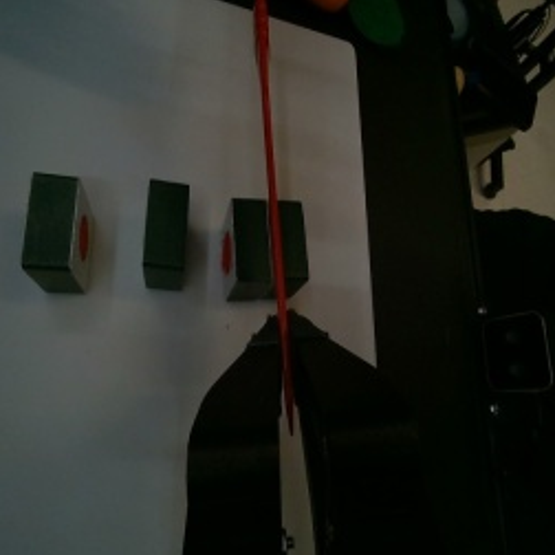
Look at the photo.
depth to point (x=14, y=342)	17 cm
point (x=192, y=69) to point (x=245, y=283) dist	12 cm
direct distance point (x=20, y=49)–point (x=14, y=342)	13 cm
